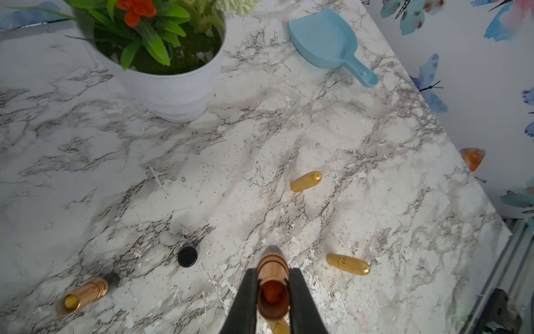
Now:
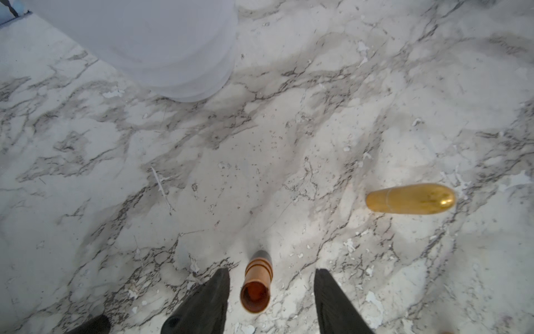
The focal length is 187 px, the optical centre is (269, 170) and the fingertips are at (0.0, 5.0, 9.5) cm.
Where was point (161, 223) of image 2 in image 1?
[158, 204]
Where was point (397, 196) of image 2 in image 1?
[302, 179]
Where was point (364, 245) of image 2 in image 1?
[290, 211]
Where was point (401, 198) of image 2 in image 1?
[304, 179]
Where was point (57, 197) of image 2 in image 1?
[64, 188]
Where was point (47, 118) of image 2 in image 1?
[50, 125]
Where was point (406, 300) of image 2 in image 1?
[311, 239]
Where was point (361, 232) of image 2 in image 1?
[288, 204]
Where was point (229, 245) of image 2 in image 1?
[209, 216]
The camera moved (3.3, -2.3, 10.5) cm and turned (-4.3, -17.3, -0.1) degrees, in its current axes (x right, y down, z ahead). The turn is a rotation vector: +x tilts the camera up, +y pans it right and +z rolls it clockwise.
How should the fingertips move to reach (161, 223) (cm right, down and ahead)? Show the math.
Match in image 1: (158, 204)
Lens distortion: small
Without the rotation = (158, 204) rotated by (4.3, 17.3, 0.1) degrees = (225, 186)
Disparity in x = 225 − 161 = 64 px
Pixels from centre = 225 − 269 = -44 px
Depth = (focal length × move right − pixels from centre × move ahead) / disparity = (187 × 3.3 − (-44) × 10.5) / 64 = (617.1 − (-462)) / 64 = 1079.1 / 64 = 16.9 cm
Right of the camera ≈ -9.8 cm
Down from the camera ≈ 4.5 cm
Offset = (right, down, depth) − fingertips = (-9.8, 4.5, 16.9) − (0.0, 5.0, 9.5) = (-9.8, -0.5, 7.4) cm
Between the fingers? no
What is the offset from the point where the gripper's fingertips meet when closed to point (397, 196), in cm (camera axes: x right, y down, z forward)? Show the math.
Match in image 1: (302, 179)
Lens distortion: small
Without the rotation = (302, 179) rotated by (4.3, 17.3, 0.1) degrees = (366, 165)
Disparity in x = 366 − 397 = -31 px
Pixels from centre = 366 − 269 = 97 px
Depth = (focal length × move right − pixels from centre × move ahead) / disparity = (187 × 3.3 − 97 × 10.5) / (-31) = (617.1 − 1018.5) / (-31) = -401.4 / (-31) = 12.9 cm
Right of the camera = (x − centre x) × depth / focal length = (397 − 269) × 12.9 / 187 = 8.8 cm
Down from the camera = (y − centre y) × depth / focal length = (196 − 170) × 12.9 / 187 = 1.8 cm
Offset = (right, down, depth) − fingertips = (8.8, 1.8, 12.9) − (0.0, 5.0, 9.5) = (8.8, -3.2, 3.4) cm
Between the fingers? no
